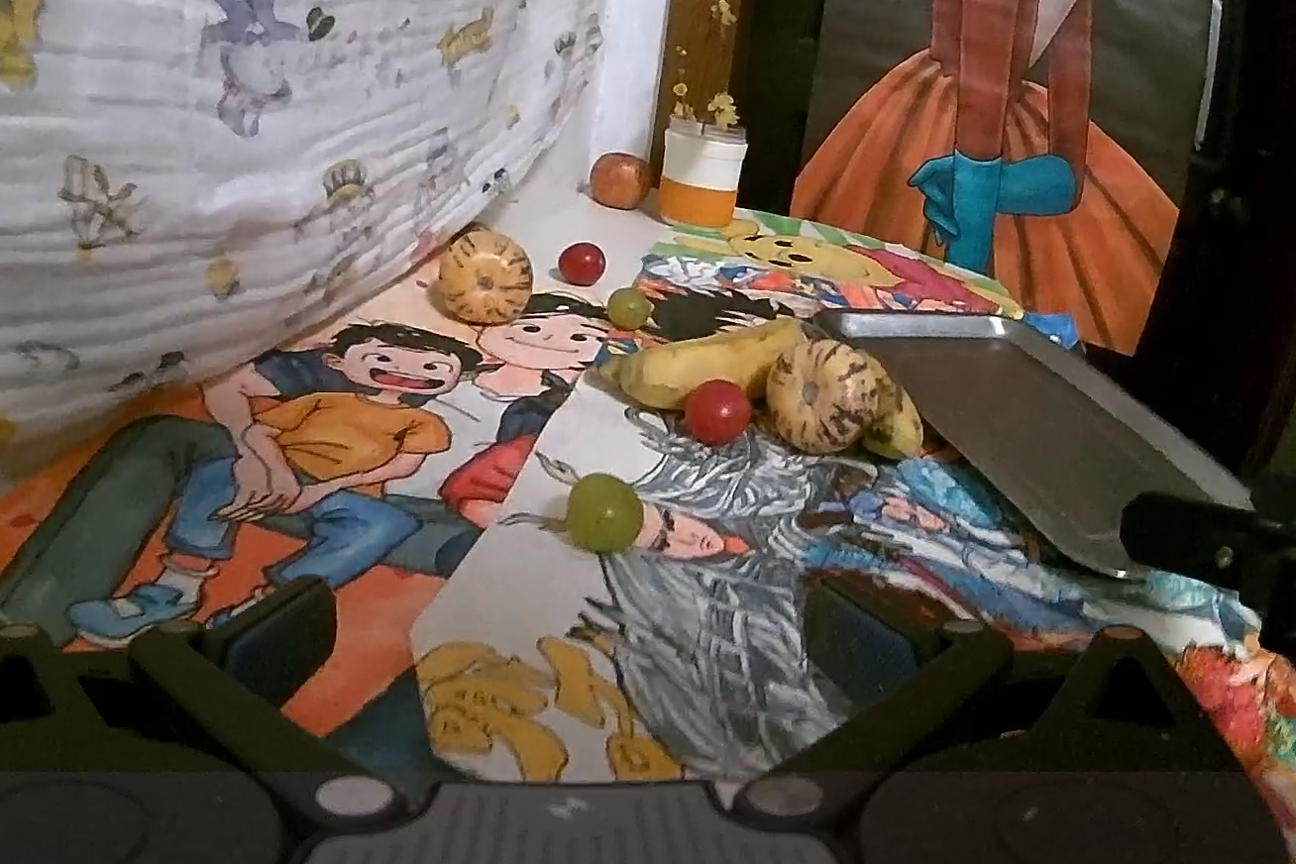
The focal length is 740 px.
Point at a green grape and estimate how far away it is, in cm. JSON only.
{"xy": [603, 506], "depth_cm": 23.4}
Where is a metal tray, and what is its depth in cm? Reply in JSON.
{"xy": [1055, 435], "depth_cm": 36.5}
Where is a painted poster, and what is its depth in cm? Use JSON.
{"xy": [1038, 19], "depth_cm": 74.3}
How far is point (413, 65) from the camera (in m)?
0.335
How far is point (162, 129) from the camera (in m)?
0.201
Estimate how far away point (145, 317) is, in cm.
22.0
